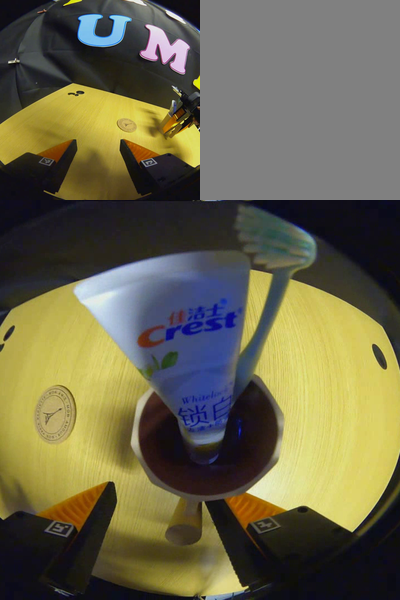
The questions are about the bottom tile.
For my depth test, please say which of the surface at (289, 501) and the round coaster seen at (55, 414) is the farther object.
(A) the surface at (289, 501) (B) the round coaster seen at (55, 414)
(B)
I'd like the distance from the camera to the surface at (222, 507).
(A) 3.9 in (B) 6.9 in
(A)
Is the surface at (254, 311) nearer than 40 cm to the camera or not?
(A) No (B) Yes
(B)
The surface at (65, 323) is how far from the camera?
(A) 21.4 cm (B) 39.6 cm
(A)
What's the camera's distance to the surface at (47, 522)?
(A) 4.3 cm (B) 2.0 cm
(A)
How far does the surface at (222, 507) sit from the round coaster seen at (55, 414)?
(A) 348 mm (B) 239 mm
(B)
